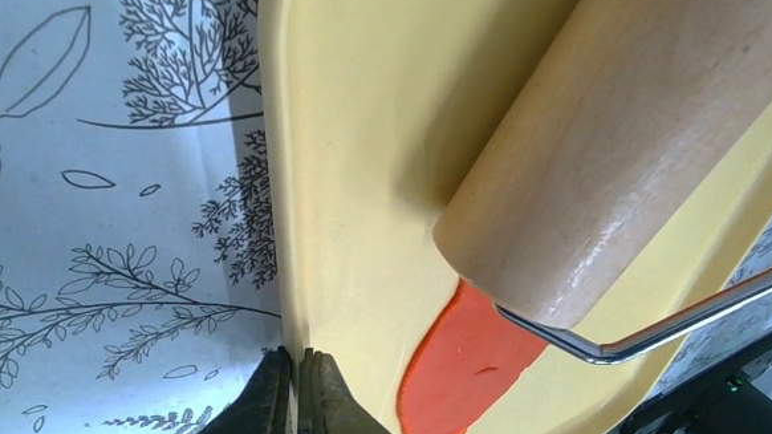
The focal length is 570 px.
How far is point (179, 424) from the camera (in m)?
0.16
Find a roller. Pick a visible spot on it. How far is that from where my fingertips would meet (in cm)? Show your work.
Where the fingertips would meet: pixel (302, 366), depth: about 14.9 cm
Roller: pixel (685, 43), depth: about 9.9 cm
Ahead = object depth - fingertip depth = 9.9 - 14.9 = -5.0 cm
Right of the fingertips: about 6.8 cm
Down from the fingertips: about -6.3 cm
Distance = sqrt(ahead^2 + right^2 + down^2) = sqrt((-5.0)^2 + 6.8^2 + (-6.3)^2) = 10.5 cm
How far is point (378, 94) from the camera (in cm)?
11.6
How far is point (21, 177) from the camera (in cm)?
9.2
